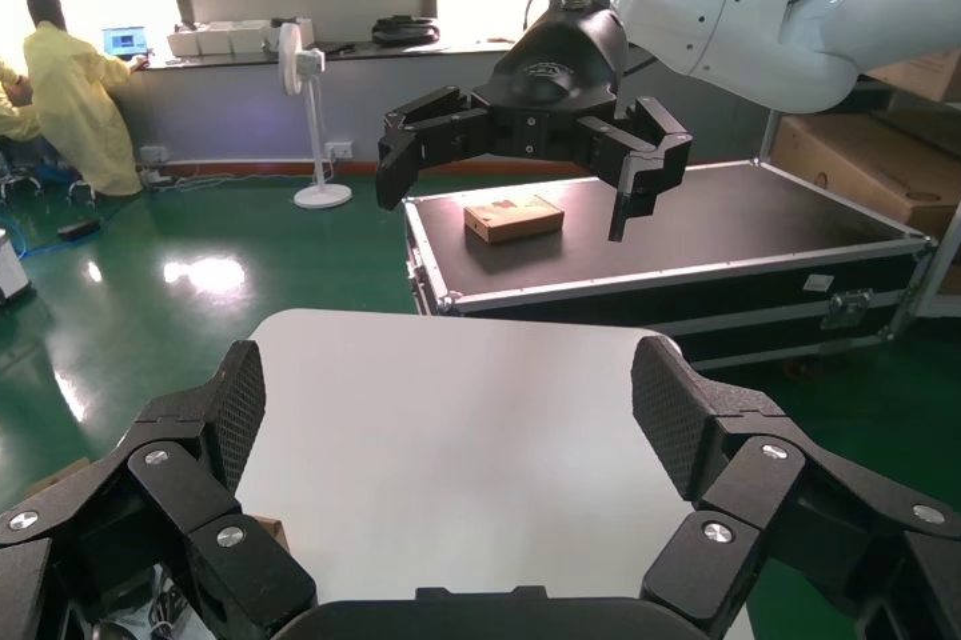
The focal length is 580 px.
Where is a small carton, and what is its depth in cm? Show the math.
Location: (514, 218)
Edge pixels: (468, 227), (561, 210)
Apparent size = √((561 − 468)² + (227 − 210)²) = 95 px
True size ≈ 27.7 cm
Depth = focal length × true size / apparent size = 580 × 27.7 / 95 = 169.1 cm
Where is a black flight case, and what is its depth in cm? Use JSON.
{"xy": [670, 240], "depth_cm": 165.4}
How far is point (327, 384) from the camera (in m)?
0.72
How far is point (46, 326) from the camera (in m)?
2.31
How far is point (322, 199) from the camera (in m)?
3.36
